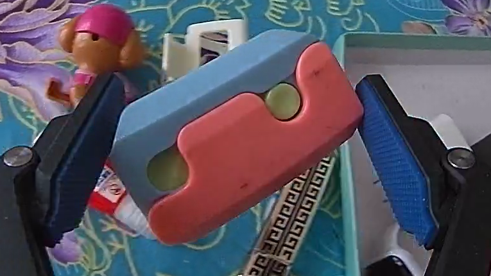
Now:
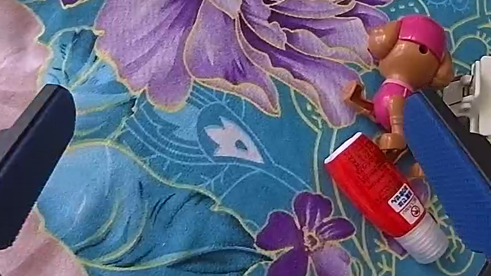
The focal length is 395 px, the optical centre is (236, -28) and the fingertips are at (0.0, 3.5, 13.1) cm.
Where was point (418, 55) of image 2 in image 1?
[93, 43]
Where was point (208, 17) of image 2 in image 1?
out of view
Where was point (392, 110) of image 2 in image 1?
[75, 98]
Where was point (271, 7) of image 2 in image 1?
out of view
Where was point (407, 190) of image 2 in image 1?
[106, 170]
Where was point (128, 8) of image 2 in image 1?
out of view
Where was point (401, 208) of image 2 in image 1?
[99, 188]
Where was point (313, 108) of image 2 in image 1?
[28, 109]
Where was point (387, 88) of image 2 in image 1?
[74, 79]
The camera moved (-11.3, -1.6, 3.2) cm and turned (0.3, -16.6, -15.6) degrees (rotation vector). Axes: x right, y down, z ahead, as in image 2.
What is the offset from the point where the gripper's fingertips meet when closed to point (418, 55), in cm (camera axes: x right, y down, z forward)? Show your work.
Same point in image 1: (93, 43)
Lens distortion: too large to triangulate
Depth ≈ 17.5 cm
Right of the camera ≈ 8.9 cm
Down from the camera ≈ 4.0 cm
From the fingertips = (right, down, depth) - fingertips = (8.9, 4.0, 17.5) - (0.0, 3.5, 13.1) = (8.9, 0.5, 4.4) cm
Would the fingertips close on that exact spot? no
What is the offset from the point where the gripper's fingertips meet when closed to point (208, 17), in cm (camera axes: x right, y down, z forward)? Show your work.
Same point in image 1: out of view, so can't triangulate
Depth ≈ 21.4 cm
Right of the camera = (x - centre x) * depth / focal length = (208 - 236) * 21.4 / 395 = -1.5 cm
Down from the camera = (y - centre y) * depth / focal length = (17 - (-28)) * 21.4 / 395 = 2.4 cm
From the fingertips = (right, down, depth) - fingertips = (-1.5, 2.4, 21.4) - (0.0, 3.5, 13.1) = (-1.5, -1.1, 8.3) cm
Would the fingertips close on that exact spot? no
